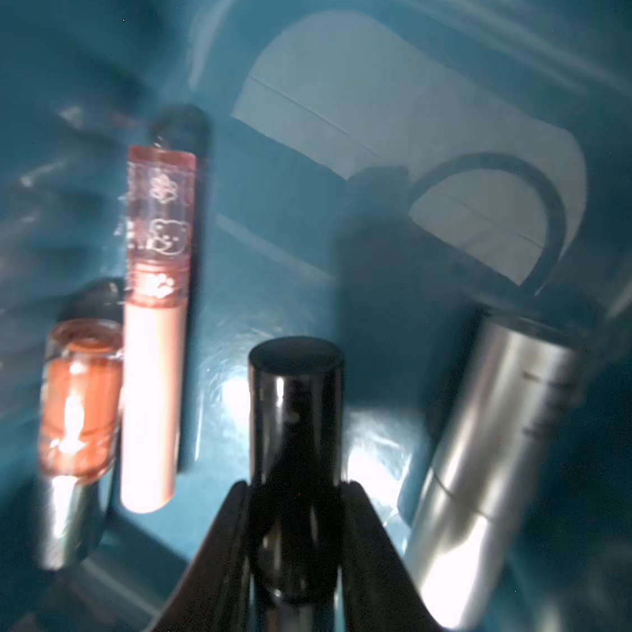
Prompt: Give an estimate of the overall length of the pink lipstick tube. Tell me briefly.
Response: 99 millimeters end to end.

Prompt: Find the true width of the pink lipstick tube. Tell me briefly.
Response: Somewhere near 16 millimeters.

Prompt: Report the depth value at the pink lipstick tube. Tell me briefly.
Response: About 94 millimeters.

